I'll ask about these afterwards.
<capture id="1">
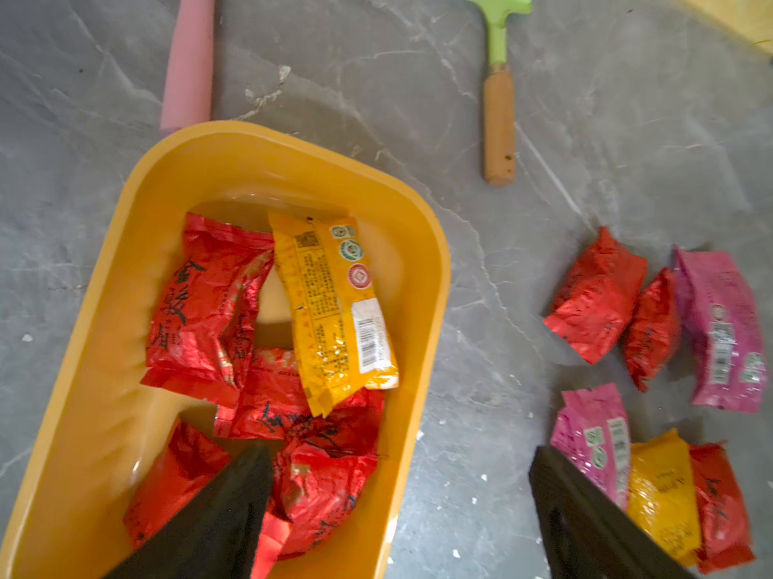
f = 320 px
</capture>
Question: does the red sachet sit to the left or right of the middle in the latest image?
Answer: right

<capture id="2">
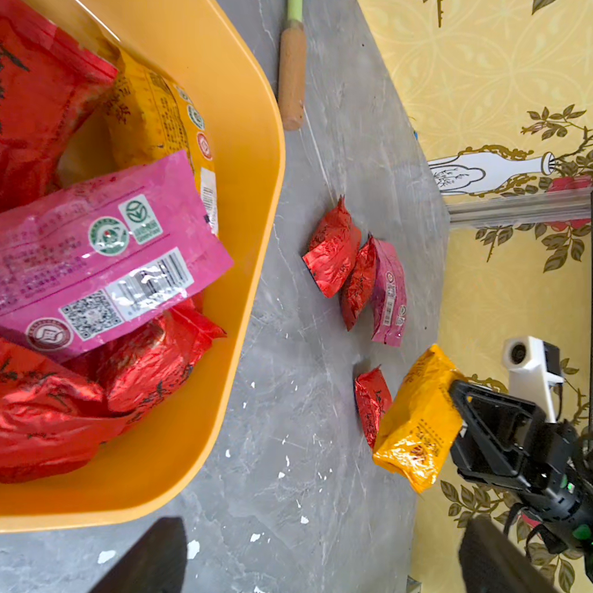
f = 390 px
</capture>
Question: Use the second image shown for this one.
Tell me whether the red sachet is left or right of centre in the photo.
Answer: left

